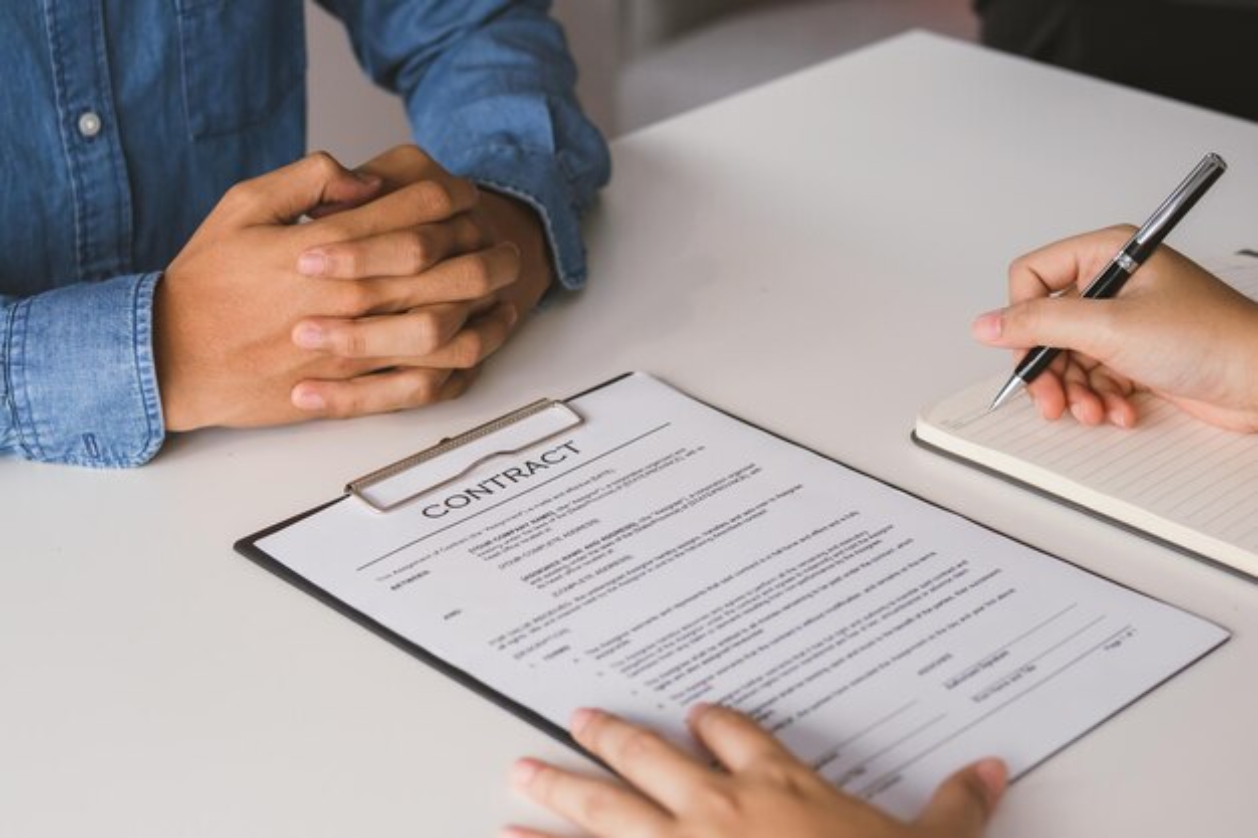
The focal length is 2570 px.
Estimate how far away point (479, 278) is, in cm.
106.7
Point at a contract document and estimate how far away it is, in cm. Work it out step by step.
Position in the image: (736, 591)
Endpoints: (246, 543), (1210, 648)
Size in the image = sqrt((1210 - 246)**2 + (648 - 543)**2) = 970 px
Real size ~ 34.8 cm
Distance from the camera = focal length * real size / size in the image = 2570 * 34.8 / 970 = 92.2 cm
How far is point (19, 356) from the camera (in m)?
1.04
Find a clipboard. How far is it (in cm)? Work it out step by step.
Position in the image: (549, 429)
Endpoints: (244, 541), (1224, 630)
Size in the image = sqrt((1224 - 244)**2 + (630 - 541)**2) = 984 px
Real size ~ 39.2 cm
Distance from the camera = focal length * real size / size in the image = 2570 * 39.2 / 984 = 102.4 cm
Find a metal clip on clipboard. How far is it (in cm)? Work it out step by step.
Position in the image: (463, 455)
Endpoints: (356, 497), (575, 410)
Size in the image = sqrt((575 - 356)**2 + (497 - 410)**2) = 236 px
Real size ~ 9.3 cm
Distance from the camera = focal length * real size / size in the image = 2570 * 9.3 / 236 = 101.3 cm
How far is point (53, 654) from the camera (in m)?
0.91
